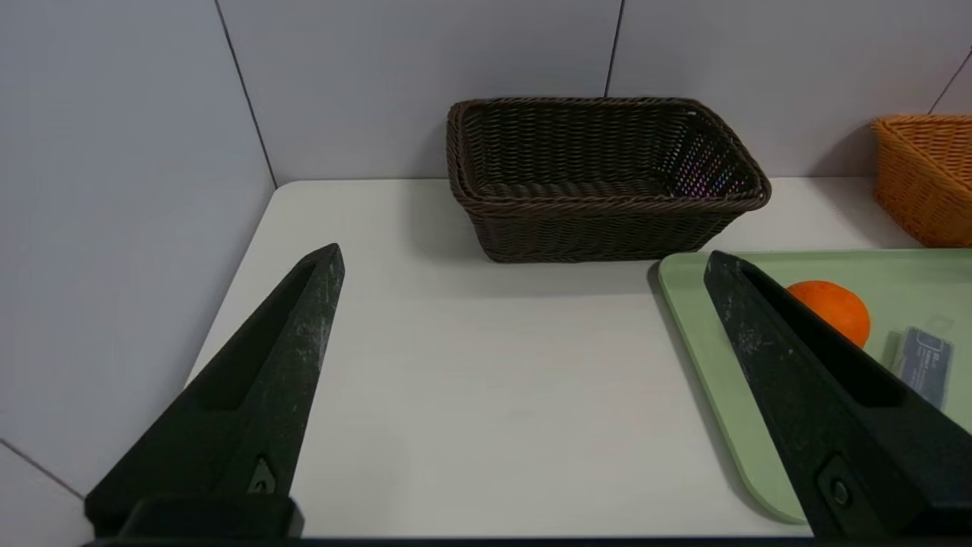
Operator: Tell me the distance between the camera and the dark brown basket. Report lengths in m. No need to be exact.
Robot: 0.60 m
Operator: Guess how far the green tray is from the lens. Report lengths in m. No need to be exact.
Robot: 0.49 m
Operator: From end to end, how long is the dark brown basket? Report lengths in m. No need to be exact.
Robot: 0.29 m
